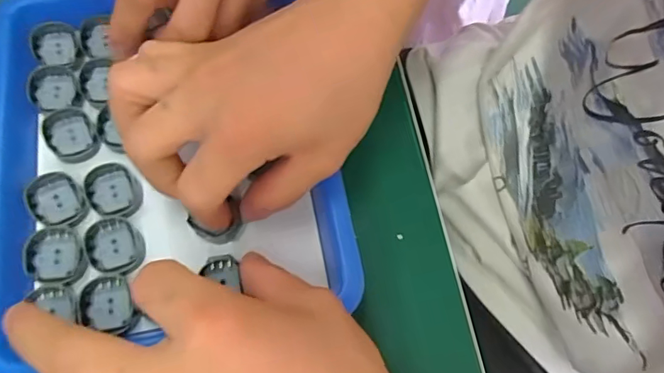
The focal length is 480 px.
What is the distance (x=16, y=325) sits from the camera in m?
0.177

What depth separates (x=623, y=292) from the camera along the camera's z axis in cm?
25.6

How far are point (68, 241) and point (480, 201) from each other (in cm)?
25.2

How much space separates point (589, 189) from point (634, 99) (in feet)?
0.211

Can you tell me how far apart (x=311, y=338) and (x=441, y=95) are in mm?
246

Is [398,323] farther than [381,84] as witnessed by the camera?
Yes

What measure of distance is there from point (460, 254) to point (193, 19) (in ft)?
0.802

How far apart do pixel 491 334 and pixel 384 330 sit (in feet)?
0.442

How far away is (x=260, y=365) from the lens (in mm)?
149

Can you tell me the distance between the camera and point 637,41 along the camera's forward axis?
23.0cm

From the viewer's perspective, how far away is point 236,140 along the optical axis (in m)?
0.184

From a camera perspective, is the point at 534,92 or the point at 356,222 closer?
the point at 356,222

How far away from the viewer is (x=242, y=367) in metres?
0.148

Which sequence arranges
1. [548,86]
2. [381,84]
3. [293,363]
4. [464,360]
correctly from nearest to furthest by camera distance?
[293,363] < [381,84] < [464,360] < [548,86]

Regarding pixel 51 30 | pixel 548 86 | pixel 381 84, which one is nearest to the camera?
pixel 381 84

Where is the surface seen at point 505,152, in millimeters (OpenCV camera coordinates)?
(121, -24, 333)

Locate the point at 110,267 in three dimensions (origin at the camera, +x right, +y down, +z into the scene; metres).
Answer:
(-0.110, 0.040, 0.237)

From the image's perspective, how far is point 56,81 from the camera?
10.67 inches

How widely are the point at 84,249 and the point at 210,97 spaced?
0.113 m

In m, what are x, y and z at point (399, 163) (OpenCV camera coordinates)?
(0.037, -0.013, 0.264)

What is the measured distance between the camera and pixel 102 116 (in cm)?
26.7

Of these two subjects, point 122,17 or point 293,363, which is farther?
point 122,17

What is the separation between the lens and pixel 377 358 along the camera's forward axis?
0.176m
